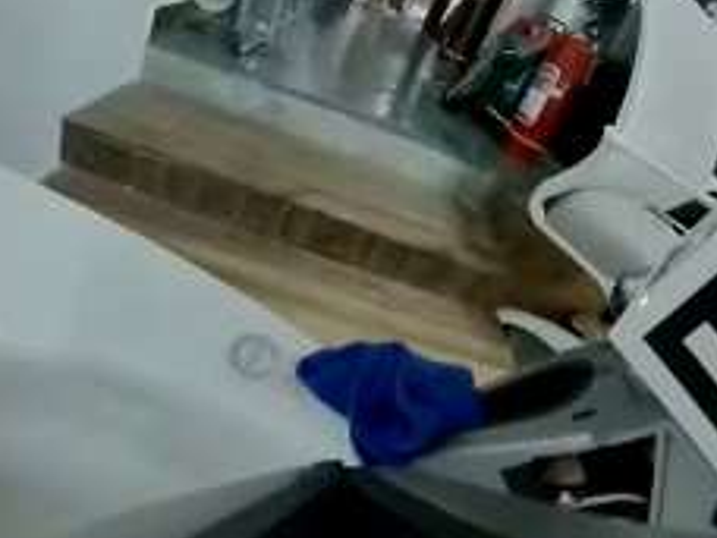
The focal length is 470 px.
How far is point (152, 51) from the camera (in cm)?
117.1
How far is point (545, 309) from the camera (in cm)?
108.5
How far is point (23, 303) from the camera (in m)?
0.225
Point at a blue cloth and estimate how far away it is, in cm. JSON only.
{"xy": [400, 401], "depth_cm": 19.9}
